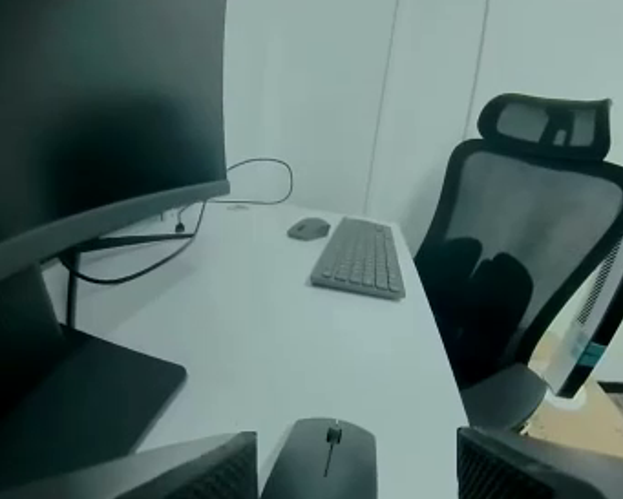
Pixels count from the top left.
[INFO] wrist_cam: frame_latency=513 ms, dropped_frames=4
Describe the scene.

A white desk holds a large dark monitor on the left, a grey keyboard with a mouse beside it, and another mouse close to the camera between the gripper's fingers. A black mesh office chair with a headrest stands to the right of the desk. Pale wall panels fill the background.

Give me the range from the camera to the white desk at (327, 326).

29.9 centimetres

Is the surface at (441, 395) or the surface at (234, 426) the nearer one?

the surface at (234, 426)

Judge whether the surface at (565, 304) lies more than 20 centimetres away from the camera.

yep

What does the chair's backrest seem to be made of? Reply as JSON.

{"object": "chair backrest", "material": "mesh"}

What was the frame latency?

The frame latency was 513 ms.

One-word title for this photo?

Workspace

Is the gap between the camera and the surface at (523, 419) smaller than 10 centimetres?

nope

